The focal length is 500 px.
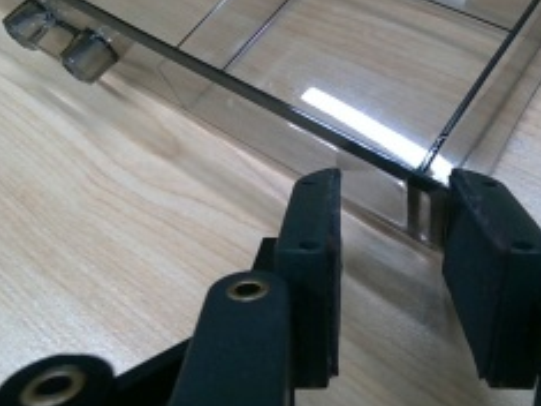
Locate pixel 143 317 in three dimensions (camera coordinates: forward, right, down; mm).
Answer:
(120, -28, 26)

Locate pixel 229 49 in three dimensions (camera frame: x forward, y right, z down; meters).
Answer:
(0.152, -0.012, -0.046)

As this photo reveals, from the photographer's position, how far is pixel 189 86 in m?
0.116

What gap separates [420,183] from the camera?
85mm

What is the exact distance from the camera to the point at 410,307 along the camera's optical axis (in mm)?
105

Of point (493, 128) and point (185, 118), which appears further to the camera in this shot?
point (185, 118)

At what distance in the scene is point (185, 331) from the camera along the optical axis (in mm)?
116

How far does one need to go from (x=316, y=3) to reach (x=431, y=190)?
0.091 m

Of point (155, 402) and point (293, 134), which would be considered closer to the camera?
point (155, 402)

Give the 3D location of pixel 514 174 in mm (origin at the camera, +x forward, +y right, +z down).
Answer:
(112, 58, -7)

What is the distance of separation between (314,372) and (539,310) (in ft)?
0.112

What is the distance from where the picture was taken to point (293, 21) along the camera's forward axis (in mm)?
151

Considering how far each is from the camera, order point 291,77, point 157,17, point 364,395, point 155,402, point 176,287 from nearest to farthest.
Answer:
point 155,402 < point 364,395 < point 176,287 < point 291,77 < point 157,17

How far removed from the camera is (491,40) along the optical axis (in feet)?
0.429

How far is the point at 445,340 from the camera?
100 mm

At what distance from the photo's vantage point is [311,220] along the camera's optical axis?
0.078 meters

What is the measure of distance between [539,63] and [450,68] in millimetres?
24

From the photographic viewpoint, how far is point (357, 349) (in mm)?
104

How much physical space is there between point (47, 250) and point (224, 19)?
0.083 metres

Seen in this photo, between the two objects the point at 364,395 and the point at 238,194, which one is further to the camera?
the point at 238,194

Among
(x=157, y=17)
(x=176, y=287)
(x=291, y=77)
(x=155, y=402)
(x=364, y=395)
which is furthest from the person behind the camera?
(x=157, y=17)

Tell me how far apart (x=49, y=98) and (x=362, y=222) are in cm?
10.8
